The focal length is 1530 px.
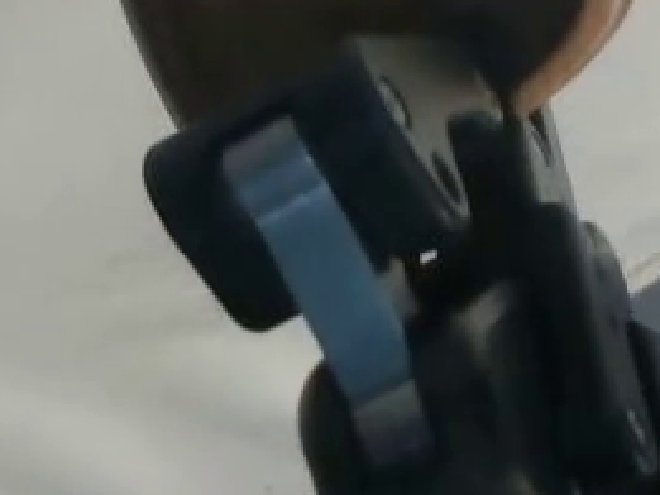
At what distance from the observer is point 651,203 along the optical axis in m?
0.564

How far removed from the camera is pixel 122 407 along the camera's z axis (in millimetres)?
541

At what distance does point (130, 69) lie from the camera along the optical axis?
1.199 ft

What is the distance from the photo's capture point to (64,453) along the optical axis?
0.558 m

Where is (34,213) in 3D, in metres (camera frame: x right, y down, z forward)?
(-0.078, -0.009, 0.404)

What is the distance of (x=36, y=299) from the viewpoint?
0.446 m

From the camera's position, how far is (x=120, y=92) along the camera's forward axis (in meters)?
0.372

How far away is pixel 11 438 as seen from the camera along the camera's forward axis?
0.526m

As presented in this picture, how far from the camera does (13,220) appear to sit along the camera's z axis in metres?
0.404

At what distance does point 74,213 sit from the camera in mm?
412

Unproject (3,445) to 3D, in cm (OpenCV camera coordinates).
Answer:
(-11.4, 6.9, 53.0)
